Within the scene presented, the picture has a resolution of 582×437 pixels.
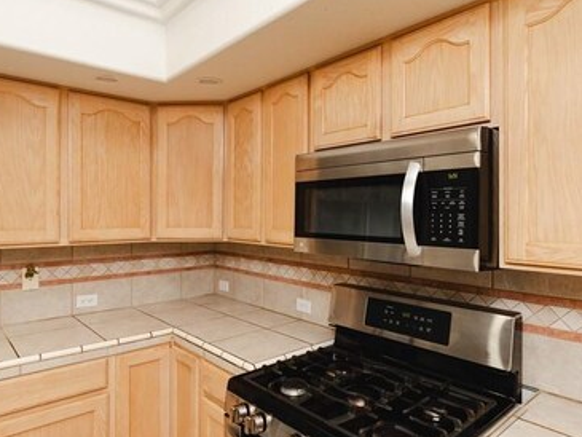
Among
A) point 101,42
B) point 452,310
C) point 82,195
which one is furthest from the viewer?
point 82,195

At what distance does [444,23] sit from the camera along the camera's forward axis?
1.39 meters

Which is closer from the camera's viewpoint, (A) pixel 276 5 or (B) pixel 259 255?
(A) pixel 276 5

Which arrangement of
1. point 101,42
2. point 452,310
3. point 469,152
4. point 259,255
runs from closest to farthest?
point 469,152, point 452,310, point 101,42, point 259,255

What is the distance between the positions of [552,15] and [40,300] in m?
2.45

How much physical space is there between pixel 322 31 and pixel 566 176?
0.90m

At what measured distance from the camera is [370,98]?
5.25 feet

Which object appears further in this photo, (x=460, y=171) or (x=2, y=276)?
(x=2, y=276)

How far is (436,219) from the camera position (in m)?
1.29

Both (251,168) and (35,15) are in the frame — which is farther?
(251,168)

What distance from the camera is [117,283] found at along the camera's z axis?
2.45 m

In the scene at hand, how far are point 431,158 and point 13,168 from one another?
5.82 ft

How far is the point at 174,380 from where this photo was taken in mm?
1994

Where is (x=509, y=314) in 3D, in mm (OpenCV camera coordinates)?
(692, 311, 1335)

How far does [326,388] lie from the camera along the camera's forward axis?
1.38 metres

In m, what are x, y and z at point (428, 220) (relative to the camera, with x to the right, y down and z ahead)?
(0.42, 0.01, 1.31)

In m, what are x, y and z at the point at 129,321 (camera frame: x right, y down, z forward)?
(-0.85, 0.55, 2.18)

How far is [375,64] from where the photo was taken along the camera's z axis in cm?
159

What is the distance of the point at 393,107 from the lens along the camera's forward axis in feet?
4.98

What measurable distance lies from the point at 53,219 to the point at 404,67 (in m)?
1.69

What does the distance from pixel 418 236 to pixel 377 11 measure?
715 mm

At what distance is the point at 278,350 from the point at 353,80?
1.12 metres

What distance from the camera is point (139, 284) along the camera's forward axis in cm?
254
